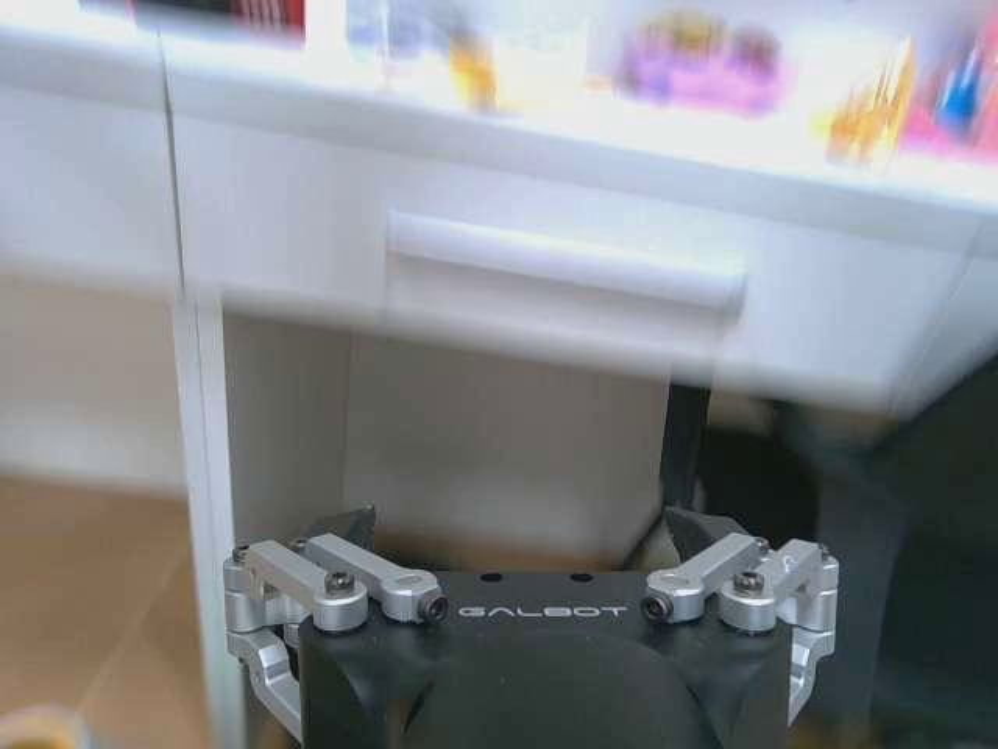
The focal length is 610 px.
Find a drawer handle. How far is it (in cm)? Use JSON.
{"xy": [569, 256], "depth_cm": 37.3}
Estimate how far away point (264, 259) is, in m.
0.383
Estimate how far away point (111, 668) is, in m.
0.815
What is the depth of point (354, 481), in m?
1.045
